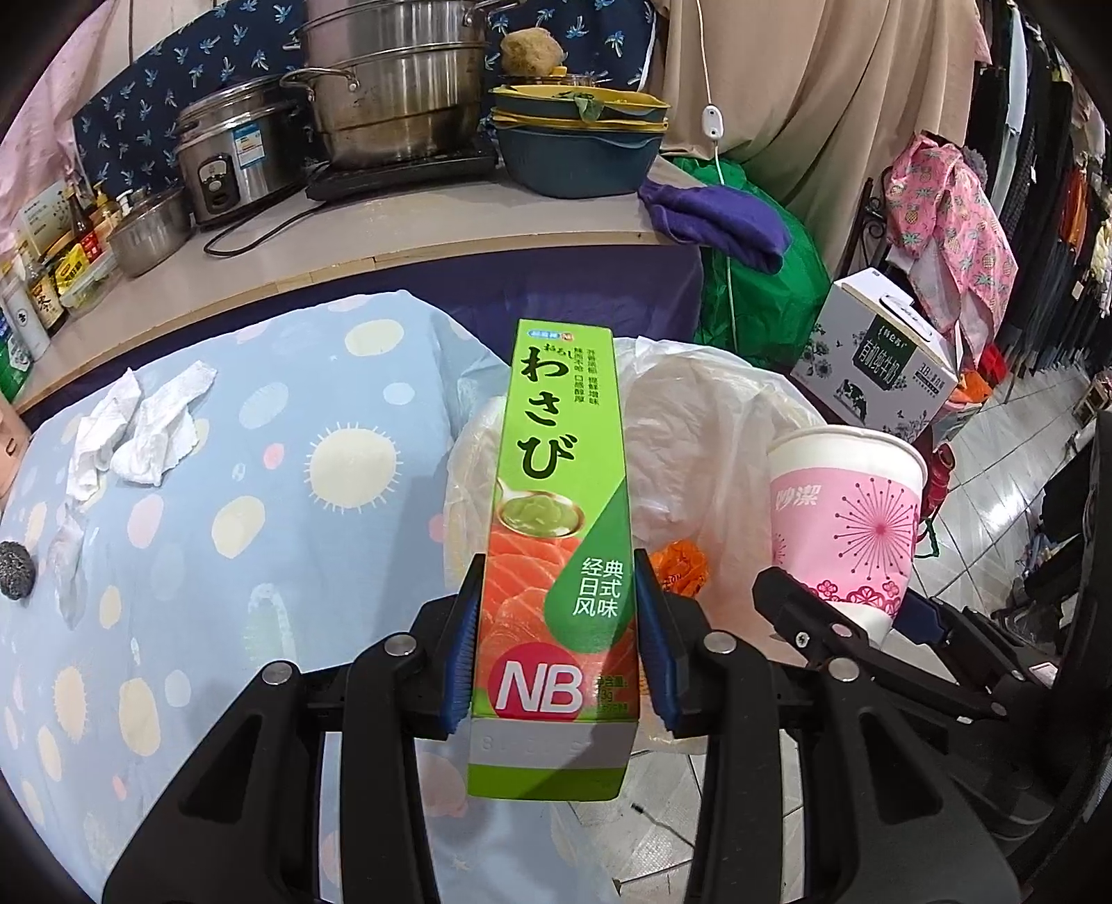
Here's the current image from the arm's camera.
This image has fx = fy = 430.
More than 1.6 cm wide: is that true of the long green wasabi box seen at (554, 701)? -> yep
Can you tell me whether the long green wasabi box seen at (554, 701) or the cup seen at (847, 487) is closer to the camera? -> the long green wasabi box
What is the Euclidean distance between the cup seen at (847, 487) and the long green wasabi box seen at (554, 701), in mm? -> 131 mm
